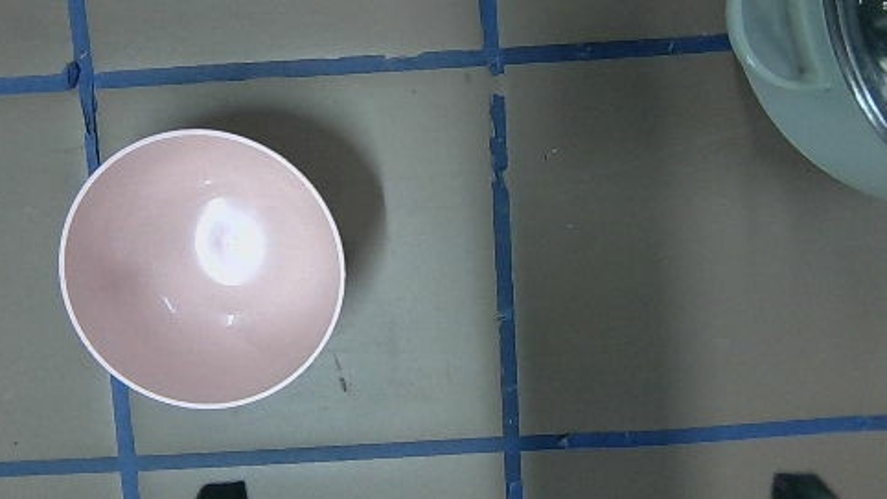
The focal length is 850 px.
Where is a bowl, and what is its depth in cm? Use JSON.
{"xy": [201, 247], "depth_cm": 50.3}
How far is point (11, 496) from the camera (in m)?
0.531
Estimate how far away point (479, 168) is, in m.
0.501
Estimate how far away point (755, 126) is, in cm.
49.7
